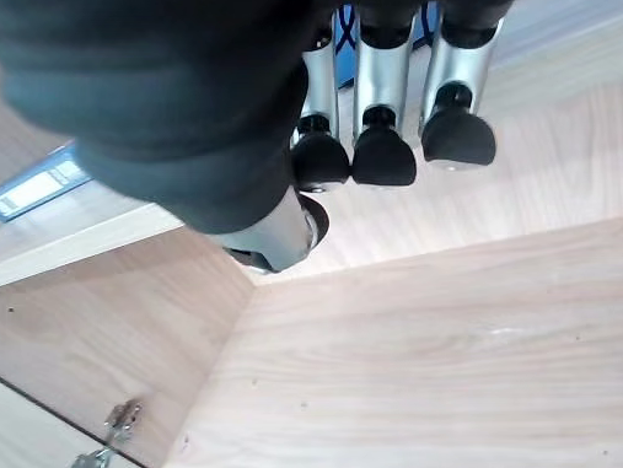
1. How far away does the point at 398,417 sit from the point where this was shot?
35.2cm, roughly.
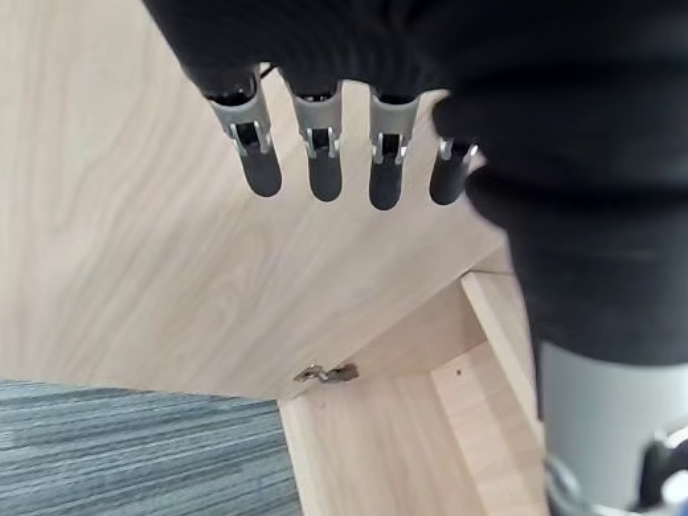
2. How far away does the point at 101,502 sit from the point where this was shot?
42.2cm, roughly.
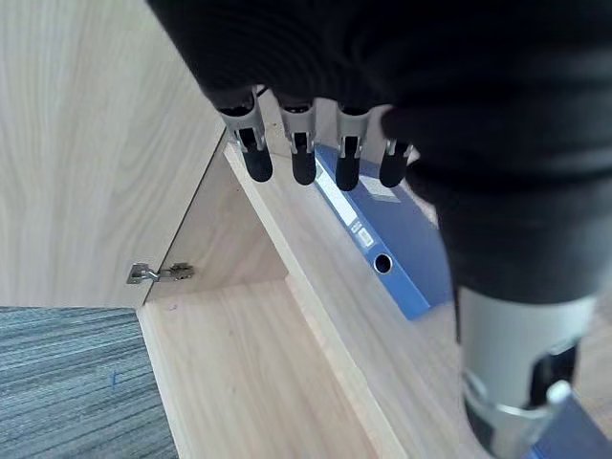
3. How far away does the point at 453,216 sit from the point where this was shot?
6.1cm, roughly.
